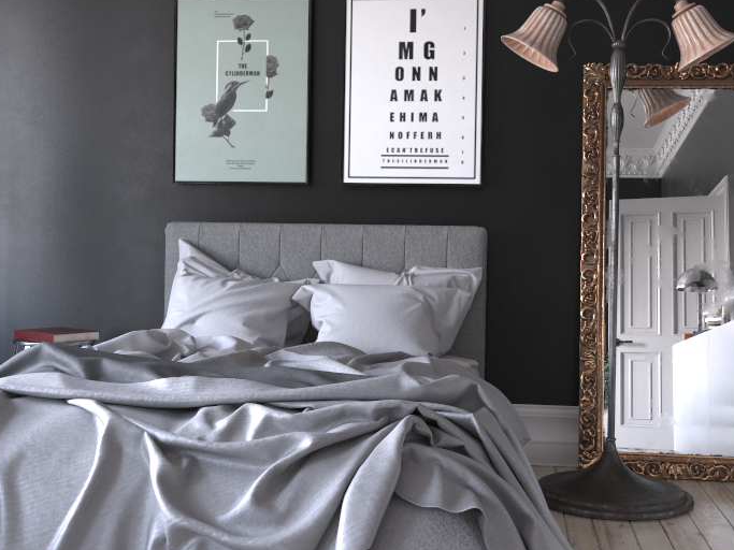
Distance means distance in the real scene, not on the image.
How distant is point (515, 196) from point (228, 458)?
2.92 metres

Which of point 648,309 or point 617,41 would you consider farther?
point 648,309

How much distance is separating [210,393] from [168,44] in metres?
3.00

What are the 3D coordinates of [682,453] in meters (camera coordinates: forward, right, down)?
(4.91, 1.64, 0.93)

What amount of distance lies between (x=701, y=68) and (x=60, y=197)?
367 cm

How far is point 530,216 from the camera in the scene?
5.19 m

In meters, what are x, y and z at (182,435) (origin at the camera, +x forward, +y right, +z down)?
(2.73, -0.52, 0.45)

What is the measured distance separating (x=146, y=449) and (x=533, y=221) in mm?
3001

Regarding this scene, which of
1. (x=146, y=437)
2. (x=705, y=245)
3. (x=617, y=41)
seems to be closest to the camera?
(x=146, y=437)

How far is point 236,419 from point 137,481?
1.09 ft

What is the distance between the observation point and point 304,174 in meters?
5.33

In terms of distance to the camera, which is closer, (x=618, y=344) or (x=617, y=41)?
(x=617, y=41)

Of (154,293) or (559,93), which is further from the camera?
(154,293)

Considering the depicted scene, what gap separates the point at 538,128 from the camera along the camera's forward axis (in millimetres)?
5170

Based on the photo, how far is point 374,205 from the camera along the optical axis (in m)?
5.32

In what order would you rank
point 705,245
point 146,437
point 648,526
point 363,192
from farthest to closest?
1. point 363,192
2. point 705,245
3. point 648,526
4. point 146,437

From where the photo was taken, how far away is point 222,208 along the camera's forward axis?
5.46m

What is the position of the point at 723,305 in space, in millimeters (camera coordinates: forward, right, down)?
(4918, 1865, 160)

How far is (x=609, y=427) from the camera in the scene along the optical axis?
4.50 meters

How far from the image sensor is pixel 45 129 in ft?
18.4

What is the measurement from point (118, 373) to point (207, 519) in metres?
0.88

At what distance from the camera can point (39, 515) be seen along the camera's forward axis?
266cm

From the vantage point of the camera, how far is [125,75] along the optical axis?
18.1 ft
